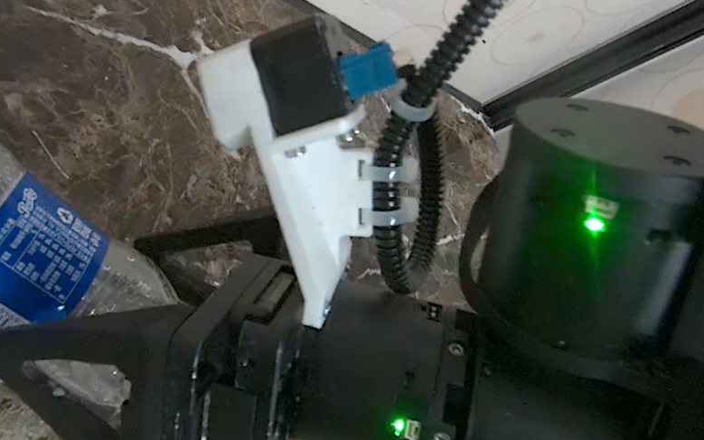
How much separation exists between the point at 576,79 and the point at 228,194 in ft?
1.84

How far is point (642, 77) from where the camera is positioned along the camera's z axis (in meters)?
0.76

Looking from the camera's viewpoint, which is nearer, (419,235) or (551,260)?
(551,260)

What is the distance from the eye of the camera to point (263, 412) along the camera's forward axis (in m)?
0.18

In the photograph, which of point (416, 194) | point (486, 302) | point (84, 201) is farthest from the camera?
point (84, 201)

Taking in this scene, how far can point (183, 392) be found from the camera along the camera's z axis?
171mm

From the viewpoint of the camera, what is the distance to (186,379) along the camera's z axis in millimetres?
170

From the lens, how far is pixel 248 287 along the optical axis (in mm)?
199

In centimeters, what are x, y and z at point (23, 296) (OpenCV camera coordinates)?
(-11.8, 2.6, 20.7)

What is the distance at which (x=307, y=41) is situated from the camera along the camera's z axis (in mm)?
184

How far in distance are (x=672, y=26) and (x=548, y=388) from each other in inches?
26.07

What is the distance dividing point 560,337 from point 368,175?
0.07 m

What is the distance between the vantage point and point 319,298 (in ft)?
0.65

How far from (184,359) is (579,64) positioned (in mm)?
730

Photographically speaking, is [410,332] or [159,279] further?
[159,279]

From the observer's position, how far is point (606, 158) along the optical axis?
0.525 feet

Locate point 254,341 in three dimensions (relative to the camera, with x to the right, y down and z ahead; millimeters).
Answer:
(-30, 33, 177)

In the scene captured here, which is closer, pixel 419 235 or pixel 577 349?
pixel 577 349

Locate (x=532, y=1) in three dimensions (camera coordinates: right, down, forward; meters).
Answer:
(0.188, -0.218, 0.660)

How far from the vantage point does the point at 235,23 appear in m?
0.44

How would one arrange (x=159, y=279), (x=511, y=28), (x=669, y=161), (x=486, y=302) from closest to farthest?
(x=669, y=161), (x=486, y=302), (x=159, y=279), (x=511, y=28)

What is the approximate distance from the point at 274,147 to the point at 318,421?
8.6 cm

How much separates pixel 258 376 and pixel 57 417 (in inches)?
2.90
